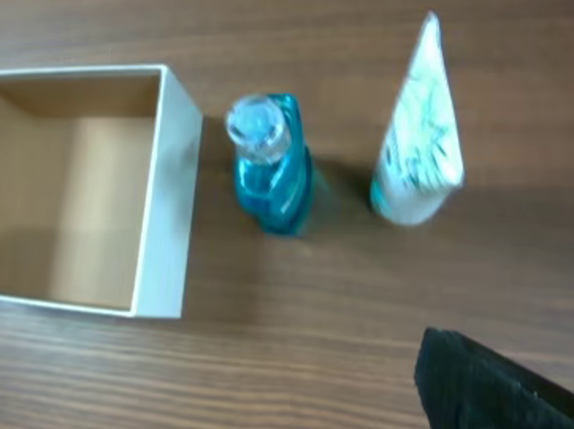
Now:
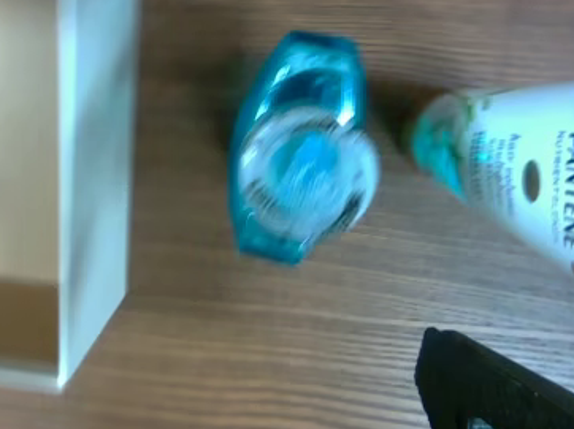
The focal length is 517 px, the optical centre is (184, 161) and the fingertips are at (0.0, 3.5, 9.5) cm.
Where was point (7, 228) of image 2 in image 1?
[104, 266]
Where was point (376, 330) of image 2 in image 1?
[367, 349]
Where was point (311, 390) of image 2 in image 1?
[321, 403]
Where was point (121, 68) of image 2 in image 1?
[189, 154]
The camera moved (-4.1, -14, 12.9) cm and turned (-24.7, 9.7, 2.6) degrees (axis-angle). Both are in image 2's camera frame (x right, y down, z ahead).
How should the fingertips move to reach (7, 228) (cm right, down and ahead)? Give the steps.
In image 1: (104, 266)
Lens distortion: small
With the camera's turn undone = (104, 266) rotated by (24.7, -9.7, -2.6) degrees = (9, 45)
Shift in y = 45 - 228 = -183 px
Pixels from centre = 45 - 161 = -116 px
Depth = (focal length · move down - pixels from centre · move ahead) / shift = (517 · (-14) - (-116) · 12.9) / (-183) = (-7238 - (-1496.4)) / (-183) = -5741.6 / (-183) = 31.4 cm
Right of the camera = (x - centre x) · depth / focal length = (7 - 184) · 31.4 / 517 = -10.8 cm
Down from the camera = (y - centre y) · depth / focal length = (228 - 161) · 31.4 / 517 = 4.1 cm
From the fingertips = (right, down, depth) - fingertips = (-10.8, 4.1, 31.4) - (0.0, 3.5, 9.5) = (-10.8, 0.6, 21.9) cm
Between the fingers? no
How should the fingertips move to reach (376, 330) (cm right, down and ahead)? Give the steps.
In image 1: (367, 349)
Lens distortion: small
With the camera's turn undone = (367, 349) rotated by (24.7, -9.7, -2.6) degrees = (268, 109)
Shift in y = 109 - 330 = -221 px
Pixels from centre = 109 - 161 = -52 px
Depth = (focal length · move down - pixels from centre · move ahead) / shift = (517 · (-14) - (-52) · 12.9) / (-221) = (-7238 - (-670.8)) / (-221) = -6567.2 / (-221) = 29.7 cm
Right of the camera ≈ 11.2 cm
Down from the camera ≈ 9.8 cm
From the fingertips = (right, down, depth) - fingertips = (11.2, 9.8, 29.7) - (0.0, 3.5, 9.5) = (11.2, 6.3, 20.2) cm
Between the fingers? no
